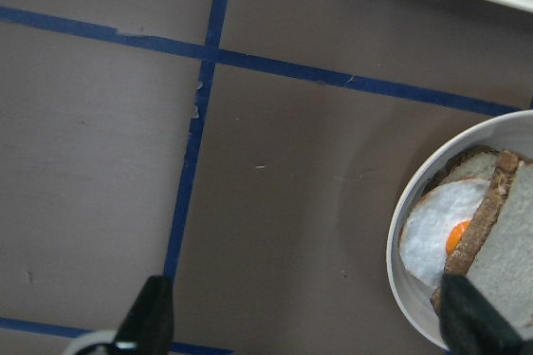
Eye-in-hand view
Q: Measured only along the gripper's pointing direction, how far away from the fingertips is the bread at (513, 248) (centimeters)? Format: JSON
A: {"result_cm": 13.2}
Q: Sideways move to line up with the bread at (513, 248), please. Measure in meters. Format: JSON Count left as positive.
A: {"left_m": -0.153}
